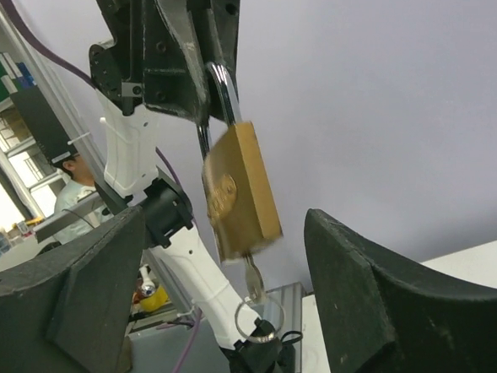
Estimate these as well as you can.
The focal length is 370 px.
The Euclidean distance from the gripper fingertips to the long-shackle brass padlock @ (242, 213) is 0.3 in.
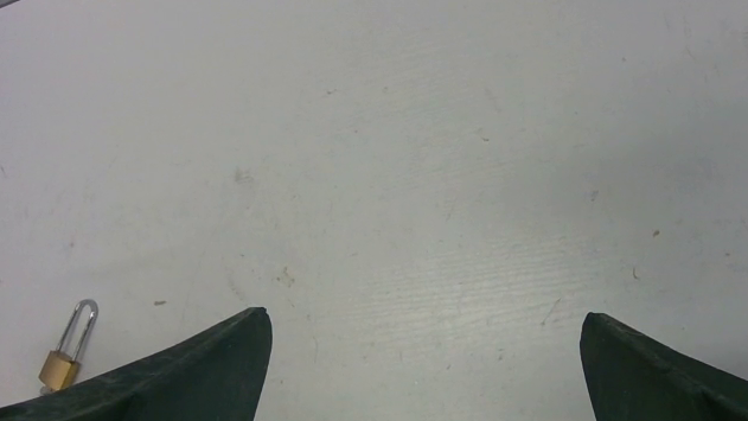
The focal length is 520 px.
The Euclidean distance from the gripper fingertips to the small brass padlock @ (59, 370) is 17.7 in.
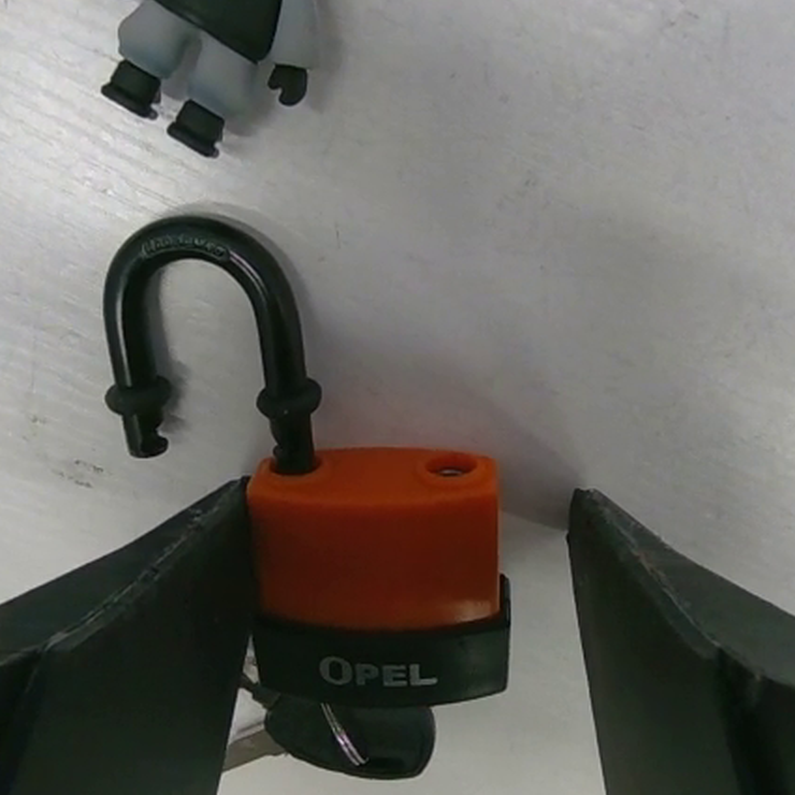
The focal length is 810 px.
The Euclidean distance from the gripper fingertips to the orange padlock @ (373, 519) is 0.9 in.
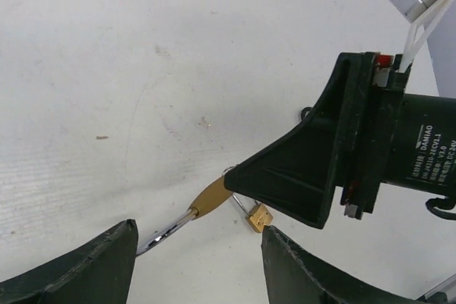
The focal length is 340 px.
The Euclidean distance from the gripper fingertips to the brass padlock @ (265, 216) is 11.7 in.
